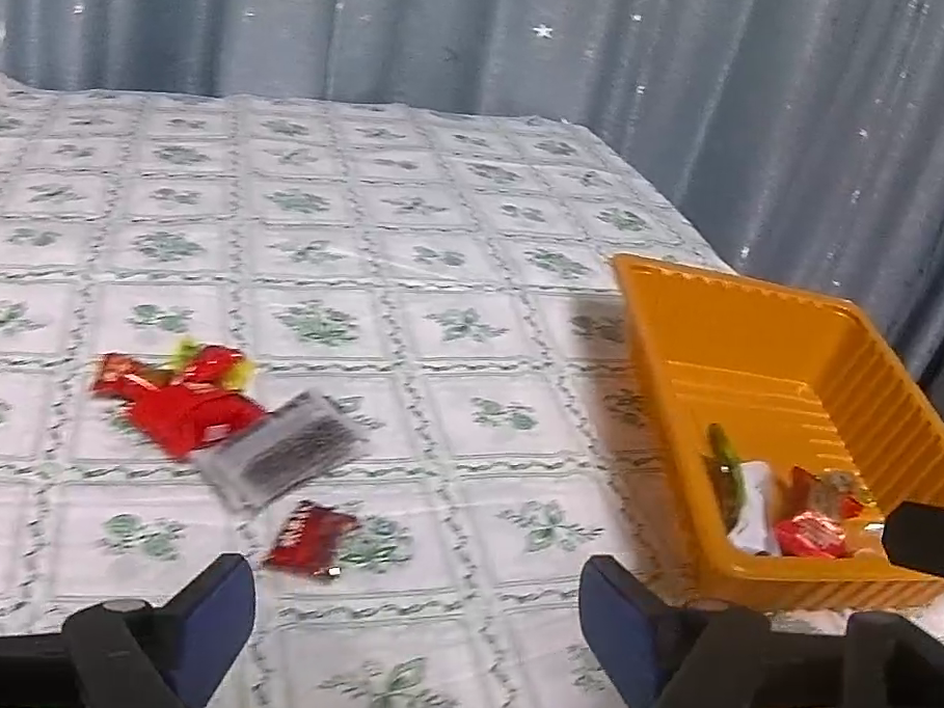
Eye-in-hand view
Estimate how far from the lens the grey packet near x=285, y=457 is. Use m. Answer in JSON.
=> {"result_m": 0.372}
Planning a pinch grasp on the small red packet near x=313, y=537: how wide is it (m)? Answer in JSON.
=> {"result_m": 0.029}
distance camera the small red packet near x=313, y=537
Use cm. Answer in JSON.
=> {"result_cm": 34.4}
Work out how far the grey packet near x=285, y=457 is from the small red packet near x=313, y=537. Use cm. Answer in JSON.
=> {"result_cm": 4.7}
